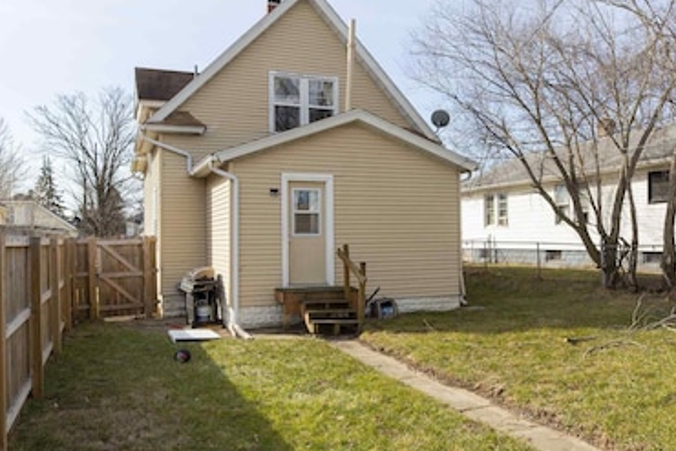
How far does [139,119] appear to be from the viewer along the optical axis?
1673cm

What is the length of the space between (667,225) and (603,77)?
350cm

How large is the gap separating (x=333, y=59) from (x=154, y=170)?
5.20m

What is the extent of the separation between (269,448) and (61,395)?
2.90 meters

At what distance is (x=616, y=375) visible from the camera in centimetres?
625

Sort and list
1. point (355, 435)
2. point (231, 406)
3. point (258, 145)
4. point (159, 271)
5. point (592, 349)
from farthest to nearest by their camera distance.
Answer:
point (159, 271) > point (258, 145) > point (592, 349) > point (231, 406) > point (355, 435)

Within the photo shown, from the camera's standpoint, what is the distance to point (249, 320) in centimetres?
1083

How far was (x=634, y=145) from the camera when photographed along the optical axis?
14.2 meters

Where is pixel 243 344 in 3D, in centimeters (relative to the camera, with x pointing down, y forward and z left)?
(183, 935, 144)

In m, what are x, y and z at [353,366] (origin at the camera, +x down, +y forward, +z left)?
(1.77, 7.58, -0.20)

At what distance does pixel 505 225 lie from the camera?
83.3 feet

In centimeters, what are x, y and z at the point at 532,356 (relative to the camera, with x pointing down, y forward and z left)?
(162, 740, -240)

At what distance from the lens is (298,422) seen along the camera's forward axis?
5.26 metres

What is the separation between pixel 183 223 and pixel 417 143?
17.7ft

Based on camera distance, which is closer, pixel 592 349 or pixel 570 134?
pixel 592 349

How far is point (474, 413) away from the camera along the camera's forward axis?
555 centimetres

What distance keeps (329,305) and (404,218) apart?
94.5 inches

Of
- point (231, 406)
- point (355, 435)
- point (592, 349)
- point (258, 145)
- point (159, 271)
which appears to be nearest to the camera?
point (355, 435)

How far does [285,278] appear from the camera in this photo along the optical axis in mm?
11088

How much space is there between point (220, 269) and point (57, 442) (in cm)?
708

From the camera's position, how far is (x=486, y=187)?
25.7 m

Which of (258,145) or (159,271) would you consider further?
(159,271)

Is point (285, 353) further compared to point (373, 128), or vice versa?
point (373, 128)
